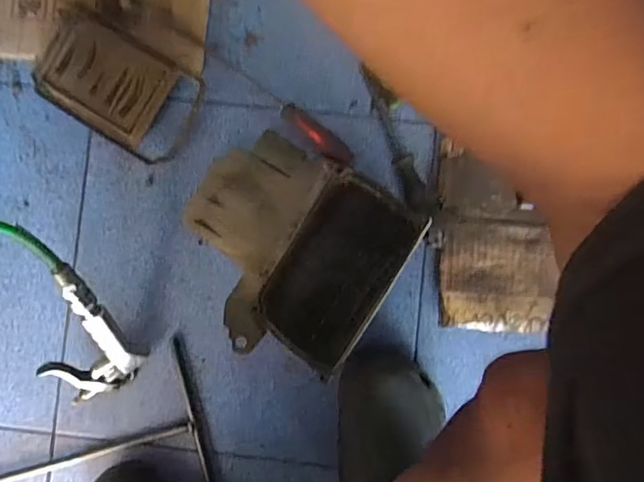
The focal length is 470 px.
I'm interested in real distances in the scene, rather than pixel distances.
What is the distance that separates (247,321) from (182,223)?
0.448 ft

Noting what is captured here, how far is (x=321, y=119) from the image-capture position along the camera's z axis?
53.6cm

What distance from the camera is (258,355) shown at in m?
0.537

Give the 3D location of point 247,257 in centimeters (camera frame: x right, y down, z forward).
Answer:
(-8.4, 1.8, 51.9)

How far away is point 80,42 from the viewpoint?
49.9cm

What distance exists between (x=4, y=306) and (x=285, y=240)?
1.104 feet

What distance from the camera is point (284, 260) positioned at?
514 millimetres

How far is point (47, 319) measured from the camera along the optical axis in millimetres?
533

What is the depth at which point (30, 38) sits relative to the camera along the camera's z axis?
525 mm

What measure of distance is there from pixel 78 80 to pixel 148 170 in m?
0.121

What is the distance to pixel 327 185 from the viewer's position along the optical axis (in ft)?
1.649

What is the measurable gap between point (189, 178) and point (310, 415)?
1.001ft

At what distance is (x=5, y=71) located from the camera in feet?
1.763

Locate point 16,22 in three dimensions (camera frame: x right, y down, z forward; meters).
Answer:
(-0.359, -0.256, 0.527)

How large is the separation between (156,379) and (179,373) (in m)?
0.028

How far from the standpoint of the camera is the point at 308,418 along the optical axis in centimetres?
53.4

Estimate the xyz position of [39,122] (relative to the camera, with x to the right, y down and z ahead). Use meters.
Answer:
(-0.334, -0.140, 0.536)

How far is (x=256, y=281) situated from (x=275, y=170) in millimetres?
125
